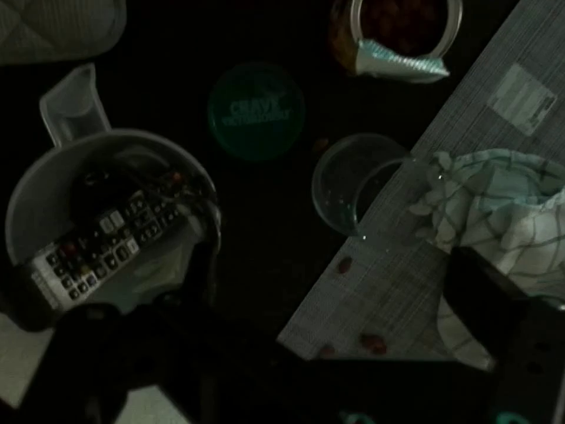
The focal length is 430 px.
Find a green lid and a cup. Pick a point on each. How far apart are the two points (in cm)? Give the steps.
Green lid: at (256, 112), depth ≈ 37.2 cm
Cup: at (35, 201), depth ≈ 27.3 cm
Gap in the image plane ≈ 16.2 cm
Depth gap = 37.2 − 27.3 = 9.9 cm
Straight-line distance = √(gap in the image plane² + depth gap²) = √(16.2² + 9.9²) = 19.0 cm
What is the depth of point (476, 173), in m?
0.39
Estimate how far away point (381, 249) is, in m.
0.43
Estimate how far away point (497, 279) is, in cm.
13.1
